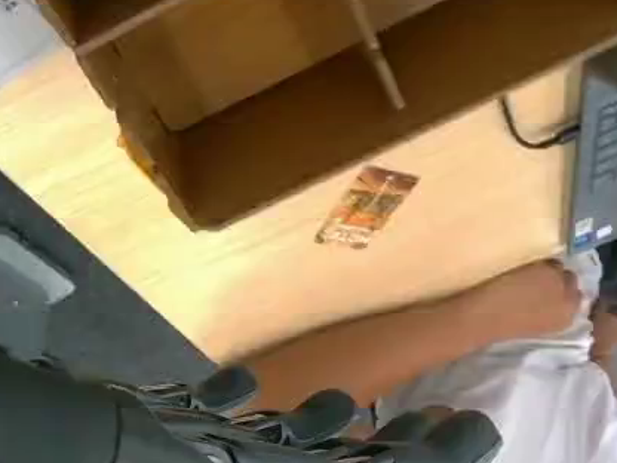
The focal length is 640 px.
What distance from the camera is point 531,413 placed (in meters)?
0.707

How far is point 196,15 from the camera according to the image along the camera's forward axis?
0.914 ft

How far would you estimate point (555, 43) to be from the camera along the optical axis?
0.271m

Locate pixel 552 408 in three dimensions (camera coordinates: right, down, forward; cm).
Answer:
(28.3, 20.6, 72.8)

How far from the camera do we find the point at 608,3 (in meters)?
0.274

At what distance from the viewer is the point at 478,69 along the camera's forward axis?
0.276 meters

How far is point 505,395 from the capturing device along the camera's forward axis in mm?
705

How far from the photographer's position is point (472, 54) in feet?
0.926

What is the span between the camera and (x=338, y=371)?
0.625 m

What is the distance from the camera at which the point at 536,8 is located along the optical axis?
28.6 cm
